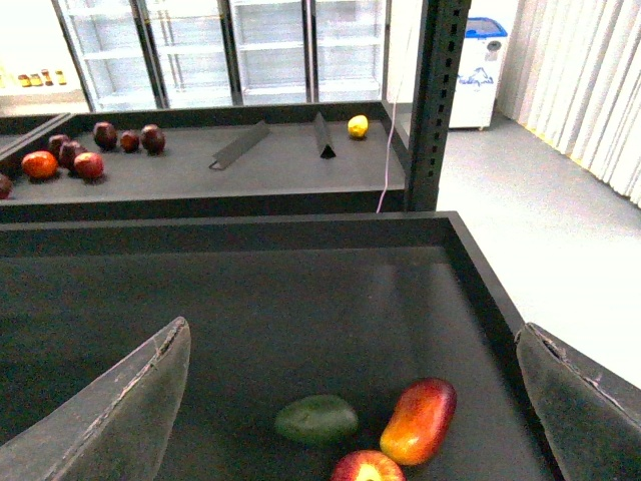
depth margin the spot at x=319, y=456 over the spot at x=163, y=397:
38 cm
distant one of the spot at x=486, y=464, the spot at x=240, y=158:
the spot at x=240, y=158
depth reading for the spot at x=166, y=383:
9 cm
